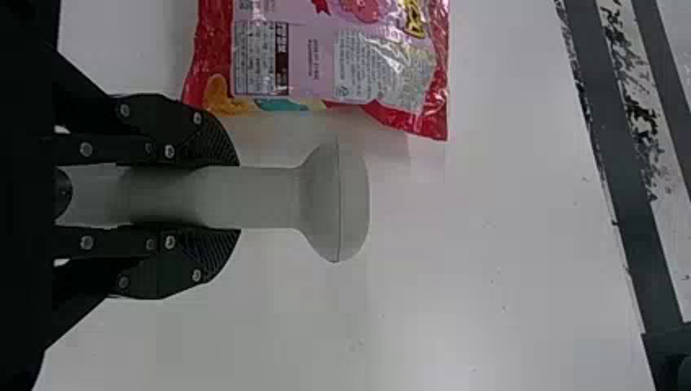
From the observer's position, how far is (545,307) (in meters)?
0.385

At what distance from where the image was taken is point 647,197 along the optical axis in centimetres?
186.9

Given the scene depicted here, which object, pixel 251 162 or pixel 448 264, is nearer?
pixel 251 162

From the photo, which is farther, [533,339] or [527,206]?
[527,206]

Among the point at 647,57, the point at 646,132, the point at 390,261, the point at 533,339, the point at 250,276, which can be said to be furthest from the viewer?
the point at 647,57

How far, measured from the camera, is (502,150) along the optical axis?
0.415 m

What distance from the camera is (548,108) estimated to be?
46.8 cm

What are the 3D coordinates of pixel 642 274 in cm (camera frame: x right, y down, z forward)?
(141.5, 39.1, 170.1)

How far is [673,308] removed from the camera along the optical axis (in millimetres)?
1736

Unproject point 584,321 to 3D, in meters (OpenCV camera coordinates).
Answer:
(0.268, 0.147, 0.403)

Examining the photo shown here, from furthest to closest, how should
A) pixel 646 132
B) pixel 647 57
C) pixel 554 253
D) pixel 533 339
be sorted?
pixel 647 57, pixel 646 132, pixel 554 253, pixel 533 339

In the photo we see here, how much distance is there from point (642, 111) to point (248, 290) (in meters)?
2.593

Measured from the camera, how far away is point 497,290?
36.4 centimetres

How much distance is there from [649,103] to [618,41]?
1.374 feet

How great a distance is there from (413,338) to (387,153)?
173mm

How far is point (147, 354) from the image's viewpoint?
23.3 cm

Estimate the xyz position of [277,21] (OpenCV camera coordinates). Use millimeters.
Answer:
(-55, -130, 266)

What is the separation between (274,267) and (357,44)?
0.190m

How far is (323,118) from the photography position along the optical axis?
1.084 ft

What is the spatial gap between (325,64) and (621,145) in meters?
2.190

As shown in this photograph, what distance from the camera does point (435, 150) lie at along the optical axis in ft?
1.231

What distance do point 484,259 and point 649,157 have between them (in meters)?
2.237

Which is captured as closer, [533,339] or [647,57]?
[533,339]
